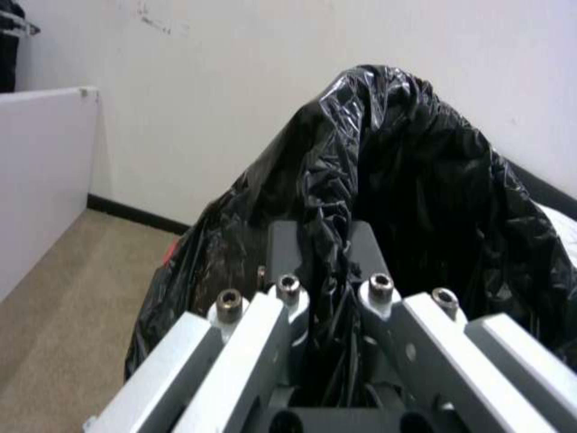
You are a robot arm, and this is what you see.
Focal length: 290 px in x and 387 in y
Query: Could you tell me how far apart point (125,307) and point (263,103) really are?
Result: 86.2 centimetres
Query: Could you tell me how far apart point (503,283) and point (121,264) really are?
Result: 116.1 centimetres
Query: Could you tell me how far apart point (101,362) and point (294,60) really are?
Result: 114.8 centimetres
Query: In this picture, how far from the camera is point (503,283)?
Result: 21.7 centimetres
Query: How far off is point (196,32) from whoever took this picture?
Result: 124.5 centimetres
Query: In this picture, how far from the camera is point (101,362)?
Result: 73.9 centimetres
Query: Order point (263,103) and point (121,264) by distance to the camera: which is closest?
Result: point (121,264)
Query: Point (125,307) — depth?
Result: 91.9 centimetres
